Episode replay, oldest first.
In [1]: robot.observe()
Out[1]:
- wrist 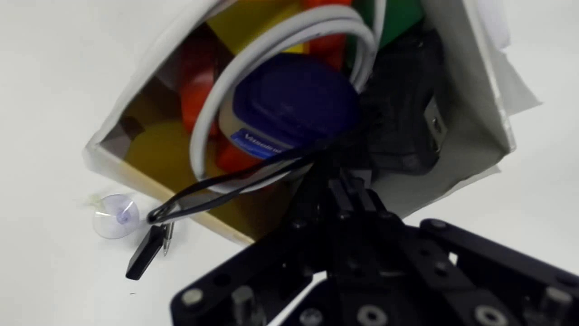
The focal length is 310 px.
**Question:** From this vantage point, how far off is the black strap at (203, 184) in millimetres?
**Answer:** The black strap at (203, 184) has a depth from the camera of 159 mm.

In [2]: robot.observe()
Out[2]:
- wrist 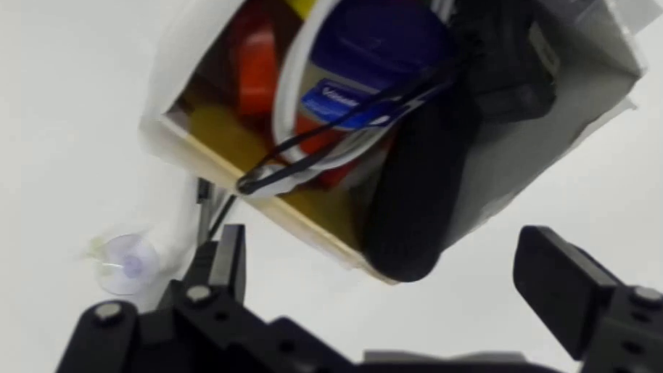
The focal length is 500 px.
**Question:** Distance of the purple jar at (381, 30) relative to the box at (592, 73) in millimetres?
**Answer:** distance from the box at (592, 73) to the purple jar at (381, 30) is roughly 147 mm

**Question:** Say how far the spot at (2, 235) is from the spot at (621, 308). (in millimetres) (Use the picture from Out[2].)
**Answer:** Measured in 3D, the distance from the spot at (2, 235) to the spot at (621, 308) is 356 mm.

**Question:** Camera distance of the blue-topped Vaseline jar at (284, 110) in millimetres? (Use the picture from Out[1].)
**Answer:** The blue-topped Vaseline jar at (284, 110) appears at a camera distance of 146 mm.

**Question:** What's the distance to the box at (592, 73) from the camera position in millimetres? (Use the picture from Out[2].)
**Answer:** From the lens, the box at (592, 73) is about 292 mm away.

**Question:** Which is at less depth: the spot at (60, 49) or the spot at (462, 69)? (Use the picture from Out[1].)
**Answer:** Of the spot at (462, 69) and the spot at (60, 49), the one nearer the lens is the spot at (462, 69).

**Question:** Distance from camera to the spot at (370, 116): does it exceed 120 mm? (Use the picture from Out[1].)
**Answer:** Yep

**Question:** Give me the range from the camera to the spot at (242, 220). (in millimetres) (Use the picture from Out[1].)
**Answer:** The z-distance from the camera to the spot at (242, 220) is 224 mm.

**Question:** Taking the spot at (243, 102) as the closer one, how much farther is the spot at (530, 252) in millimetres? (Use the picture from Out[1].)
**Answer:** Relative to the spot at (243, 102), the spot at (530, 252) is further back by 315 mm.

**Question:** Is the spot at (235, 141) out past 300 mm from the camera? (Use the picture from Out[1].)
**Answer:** Nope

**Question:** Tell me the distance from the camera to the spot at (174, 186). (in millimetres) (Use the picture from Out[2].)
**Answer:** Measured from the camera, the spot at (174, 186) is 338 mm away.

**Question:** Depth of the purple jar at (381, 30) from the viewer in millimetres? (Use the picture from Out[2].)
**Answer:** The range from the camera to the purple jar at (381, 30) is 211 mm.

